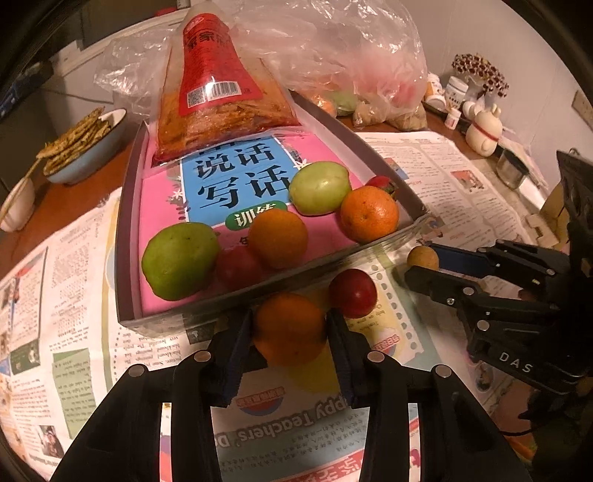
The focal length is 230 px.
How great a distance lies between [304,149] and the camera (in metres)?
0.231

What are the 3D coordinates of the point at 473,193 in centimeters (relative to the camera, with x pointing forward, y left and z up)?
(23.4, -25.0, 8.3)

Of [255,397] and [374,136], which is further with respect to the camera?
[374,136]

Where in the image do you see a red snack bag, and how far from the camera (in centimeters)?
(219, 92), 19.1 centimeters

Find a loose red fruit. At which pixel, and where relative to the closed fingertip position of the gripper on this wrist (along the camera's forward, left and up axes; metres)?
[352,293], offset (0.000, -0.036, 0.011)

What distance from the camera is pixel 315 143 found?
9.49 inches

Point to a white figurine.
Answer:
[484,127]

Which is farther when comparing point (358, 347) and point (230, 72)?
point (230, 72)

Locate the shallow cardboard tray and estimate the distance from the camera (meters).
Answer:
[259,293], 0.124 meters

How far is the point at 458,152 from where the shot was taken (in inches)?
11.40

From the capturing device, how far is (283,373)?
128 mm

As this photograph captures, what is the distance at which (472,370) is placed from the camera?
4.86 inches

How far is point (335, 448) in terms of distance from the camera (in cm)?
10.2

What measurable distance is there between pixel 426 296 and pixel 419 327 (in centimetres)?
2.8

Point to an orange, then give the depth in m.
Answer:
[290, 335], 0.106 m

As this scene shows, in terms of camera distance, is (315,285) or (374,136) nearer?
(315,285)

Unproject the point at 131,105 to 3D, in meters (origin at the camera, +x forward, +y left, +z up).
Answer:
(0.257, 0.277, 0.254)

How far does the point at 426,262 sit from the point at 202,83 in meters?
0.272

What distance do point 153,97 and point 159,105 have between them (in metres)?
0.029

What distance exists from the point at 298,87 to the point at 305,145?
10.5cm

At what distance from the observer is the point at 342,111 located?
288 mm

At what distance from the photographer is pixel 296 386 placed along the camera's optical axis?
124 millimetres
